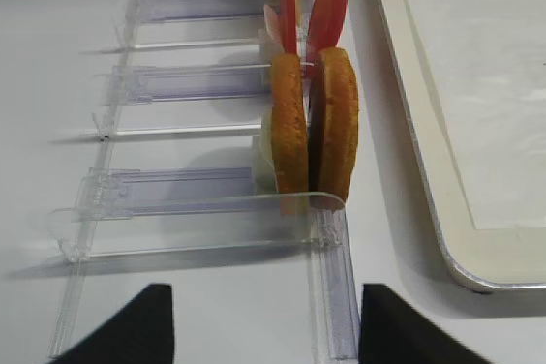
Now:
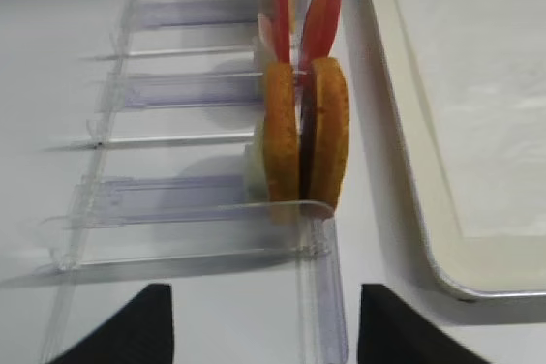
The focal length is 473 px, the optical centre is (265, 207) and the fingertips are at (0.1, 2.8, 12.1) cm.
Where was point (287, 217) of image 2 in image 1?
[296, 208]
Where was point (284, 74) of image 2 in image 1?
[291, 64]
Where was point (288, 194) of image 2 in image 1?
[296, 185]
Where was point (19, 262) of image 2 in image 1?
[27, 254]
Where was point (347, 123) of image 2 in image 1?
[356, 113]
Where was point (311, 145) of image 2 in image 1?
[319, 137]
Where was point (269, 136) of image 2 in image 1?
[277, 127]
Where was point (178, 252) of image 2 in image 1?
[187, 244]
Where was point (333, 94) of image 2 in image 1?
[342, 84]
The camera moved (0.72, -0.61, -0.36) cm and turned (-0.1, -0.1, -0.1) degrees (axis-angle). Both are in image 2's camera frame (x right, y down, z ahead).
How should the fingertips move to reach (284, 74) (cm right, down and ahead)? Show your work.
Same point in image 1: (291, 64)
Lens distortion: small, but the parallax is too slight for a reliable depth
Estimated depth ≈ 26.7 cm
Right of the camera = (x - centre x) * depth / focal length = (284 - 265) * 26.7 / 473 = 1.1 cm
Down from the camera = (y - centre y) * depth / focal length = (74 - 207) * 26.7 / 473 = -7.5 cm
From the fingertips = (right, down, depth) - fingertips = (1.1, -7.5, 26.7) - (0.1, 2.8, 12.1) = (1.0, -10.3, 14.6) cm
Between the fingers? no
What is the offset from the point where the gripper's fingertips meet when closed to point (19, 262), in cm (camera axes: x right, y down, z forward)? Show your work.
Same point in image 1: (27, 254)
Lens distortion: small
Without the rotation = (27, 254) rotated by (0.1, 0.1, 0.1) degrees = (28, 253)
Disparity in x = 28 - 19 = 9 px, too small to triangulate
Estimated depth ≈ 32.6 cm
Right of the camera ≈ -16.7 cm
Down from the camera ≈ 3.8 cm
From the fingertips = (right, down, depth) - fingertips = (-16.7, 3.8, 32.6) - (0.1, 2.8, 12.1) = (-16.8, 1.0, 20.5) cm
Between the fingers? no
